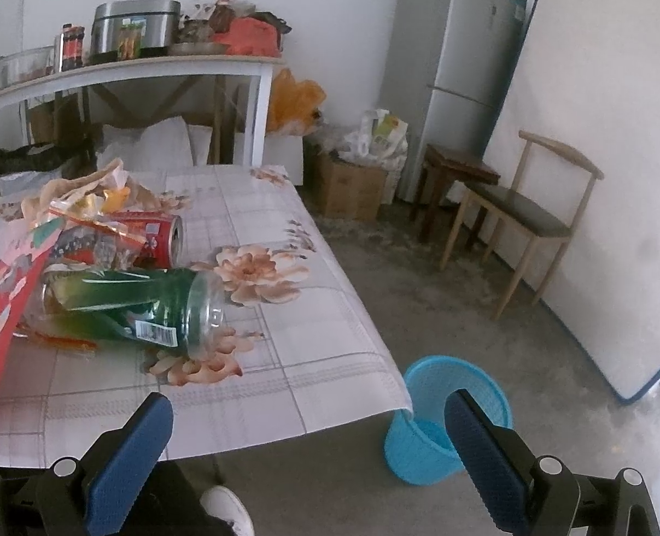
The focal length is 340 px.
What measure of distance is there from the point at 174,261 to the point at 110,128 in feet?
4.37

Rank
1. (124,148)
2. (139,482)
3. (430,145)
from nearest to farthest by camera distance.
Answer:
(139,482) < (124,148) < (430,145)

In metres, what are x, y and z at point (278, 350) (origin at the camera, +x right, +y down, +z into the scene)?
(-0.044, 0.070, 0.279)

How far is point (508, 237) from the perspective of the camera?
1551 mm

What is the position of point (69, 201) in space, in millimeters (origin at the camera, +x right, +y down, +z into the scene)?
(-303, -90, 306)

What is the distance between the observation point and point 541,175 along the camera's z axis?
1326 millimetres

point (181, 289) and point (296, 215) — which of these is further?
point (296, 215)

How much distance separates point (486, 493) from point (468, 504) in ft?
2.50

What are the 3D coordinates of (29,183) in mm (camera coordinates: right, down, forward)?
(-1034, -340, 803)

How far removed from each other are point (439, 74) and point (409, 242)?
3.141ft

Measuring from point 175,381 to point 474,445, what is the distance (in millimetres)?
222

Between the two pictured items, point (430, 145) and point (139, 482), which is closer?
point (139, 482)

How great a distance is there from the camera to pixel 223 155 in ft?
5.14

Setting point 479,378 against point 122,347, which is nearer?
point 122,347

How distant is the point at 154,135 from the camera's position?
1.21 m

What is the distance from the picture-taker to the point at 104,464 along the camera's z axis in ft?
0.19

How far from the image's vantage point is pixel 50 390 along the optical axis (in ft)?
0.61

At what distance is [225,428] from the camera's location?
0.21 metres

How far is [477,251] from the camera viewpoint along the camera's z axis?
1670 mm

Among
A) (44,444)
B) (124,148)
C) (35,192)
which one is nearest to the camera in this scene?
(44,444)

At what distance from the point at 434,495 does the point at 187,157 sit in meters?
1.50

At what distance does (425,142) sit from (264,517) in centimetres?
182.7

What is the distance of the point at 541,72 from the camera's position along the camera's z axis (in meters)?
1.30
